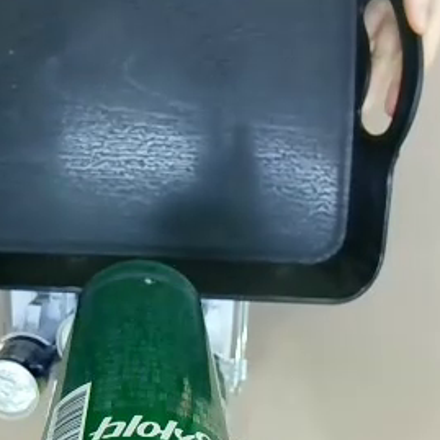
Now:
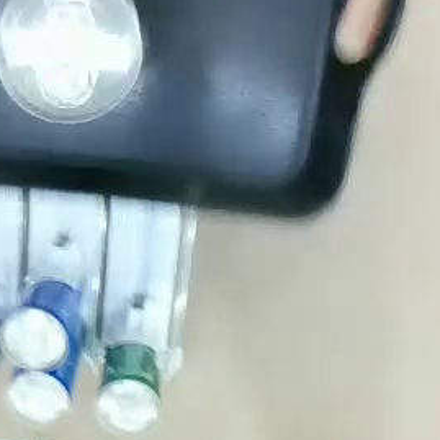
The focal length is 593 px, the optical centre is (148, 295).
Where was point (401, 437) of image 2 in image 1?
out of view
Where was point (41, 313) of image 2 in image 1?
hidden
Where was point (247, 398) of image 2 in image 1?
[317, 412]
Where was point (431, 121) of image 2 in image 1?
out of view
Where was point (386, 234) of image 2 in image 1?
out of view
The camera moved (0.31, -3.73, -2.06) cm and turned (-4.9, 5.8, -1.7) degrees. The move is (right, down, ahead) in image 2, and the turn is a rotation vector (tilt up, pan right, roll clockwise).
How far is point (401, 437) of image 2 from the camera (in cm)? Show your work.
Match in image 1: out of view, so can't triangulate
Estimated depth ≈ 64.2 cm
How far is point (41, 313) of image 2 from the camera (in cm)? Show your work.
Match in image 1: hidden, so can't triangulate
Estimated depth ≈ 43.4 cm
